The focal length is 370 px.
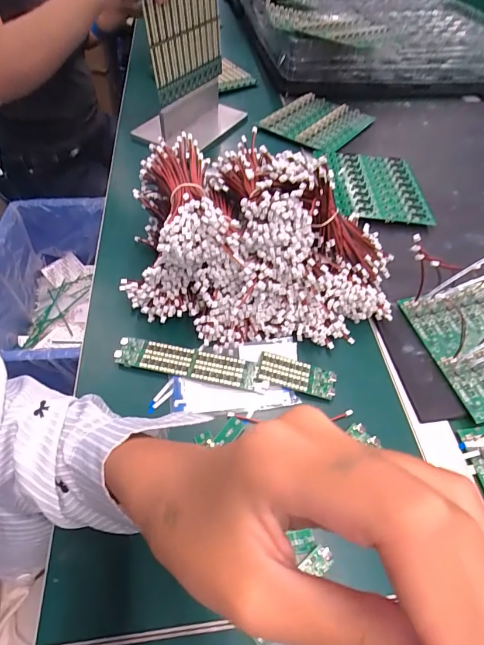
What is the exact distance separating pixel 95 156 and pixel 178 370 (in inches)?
27.52

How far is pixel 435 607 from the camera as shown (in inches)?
2.74

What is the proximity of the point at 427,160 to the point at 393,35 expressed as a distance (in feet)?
0.87

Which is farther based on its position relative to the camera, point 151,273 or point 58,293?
point 58,293

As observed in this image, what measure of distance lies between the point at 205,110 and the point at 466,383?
657mm

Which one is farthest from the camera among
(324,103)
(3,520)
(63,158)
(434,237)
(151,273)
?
(63,158)

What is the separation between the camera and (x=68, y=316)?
0.78m

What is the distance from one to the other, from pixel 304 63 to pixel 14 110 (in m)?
0.58

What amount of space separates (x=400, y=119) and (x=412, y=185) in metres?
0.26

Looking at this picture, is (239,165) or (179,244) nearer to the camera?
(179,244)

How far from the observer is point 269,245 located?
1.213 ft

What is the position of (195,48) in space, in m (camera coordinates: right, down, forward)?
(-0.083, -0.490, 0.659)

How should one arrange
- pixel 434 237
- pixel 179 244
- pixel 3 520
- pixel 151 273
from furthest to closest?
pixel 434 237 → pixel 151 273 → pixel 179 244 → pixel 3 520

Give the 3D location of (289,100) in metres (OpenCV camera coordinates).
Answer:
(0.102, -0.483, 0.804)

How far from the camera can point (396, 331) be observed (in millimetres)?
451

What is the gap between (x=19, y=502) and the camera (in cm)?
28.4

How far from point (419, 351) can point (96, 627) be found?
404mm

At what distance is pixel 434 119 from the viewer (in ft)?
2.53

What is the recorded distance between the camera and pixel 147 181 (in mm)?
427

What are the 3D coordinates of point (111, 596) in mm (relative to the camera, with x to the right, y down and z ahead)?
(-103, 216, 291)

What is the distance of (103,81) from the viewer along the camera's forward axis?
55.36 inches

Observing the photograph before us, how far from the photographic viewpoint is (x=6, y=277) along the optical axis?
2.327 feet

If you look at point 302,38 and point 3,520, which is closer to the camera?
point 3,520
